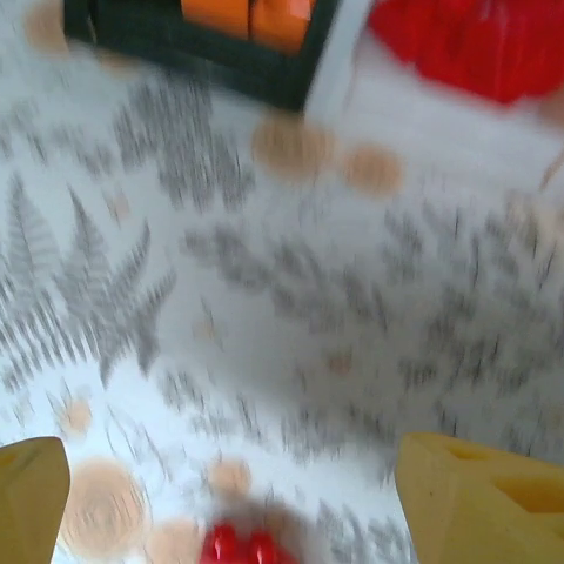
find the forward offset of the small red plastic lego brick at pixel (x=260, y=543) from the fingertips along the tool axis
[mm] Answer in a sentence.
Looking down the gripper's axis, the fingertips are behind the small red plastic lego brick at pixel (x=260, y=543) by 48 mm.
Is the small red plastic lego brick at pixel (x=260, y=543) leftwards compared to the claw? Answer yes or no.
no
